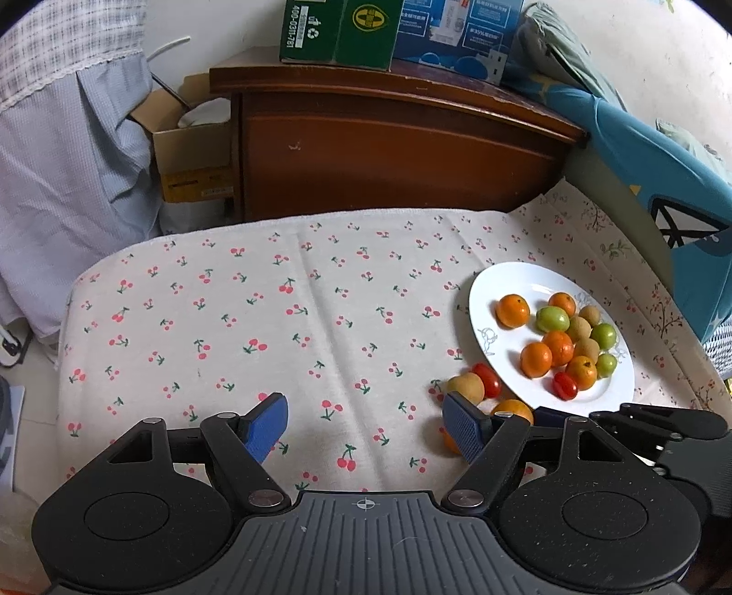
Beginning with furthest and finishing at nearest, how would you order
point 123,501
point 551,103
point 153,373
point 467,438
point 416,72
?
point 551,103
point 416,72
point 153,373
point 467,438
point 123,501

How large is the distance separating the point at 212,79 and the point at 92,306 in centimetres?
24.9

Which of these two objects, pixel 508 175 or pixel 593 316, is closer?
pixel 593 316

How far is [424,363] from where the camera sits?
0.264m

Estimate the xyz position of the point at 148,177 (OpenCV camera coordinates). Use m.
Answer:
(-0.359, -0.228, 0.444)

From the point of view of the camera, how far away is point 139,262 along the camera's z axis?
0.275m

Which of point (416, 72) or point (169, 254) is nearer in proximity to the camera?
point (169, 254)

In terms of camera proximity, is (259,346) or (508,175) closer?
(259,346)

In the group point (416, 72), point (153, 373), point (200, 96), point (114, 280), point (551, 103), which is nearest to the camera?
point (153, 373)

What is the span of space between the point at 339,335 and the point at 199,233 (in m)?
0.186

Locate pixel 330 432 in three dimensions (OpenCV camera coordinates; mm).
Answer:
(-24, 75, 213)

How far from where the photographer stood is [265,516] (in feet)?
0.184

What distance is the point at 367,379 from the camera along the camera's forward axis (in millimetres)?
245

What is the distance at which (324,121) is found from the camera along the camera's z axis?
12.90 inches

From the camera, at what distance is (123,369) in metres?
0.208

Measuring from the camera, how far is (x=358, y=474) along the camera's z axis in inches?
7.75

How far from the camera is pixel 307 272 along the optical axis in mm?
306

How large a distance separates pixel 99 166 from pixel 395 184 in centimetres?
42.4

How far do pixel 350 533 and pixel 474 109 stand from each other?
40.7 centimetres

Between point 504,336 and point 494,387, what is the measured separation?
0.210 feet

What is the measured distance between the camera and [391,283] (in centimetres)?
31.6

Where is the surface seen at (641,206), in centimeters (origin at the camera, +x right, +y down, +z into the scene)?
(34.0, -13.6, 30.4)

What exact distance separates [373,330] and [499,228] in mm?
261
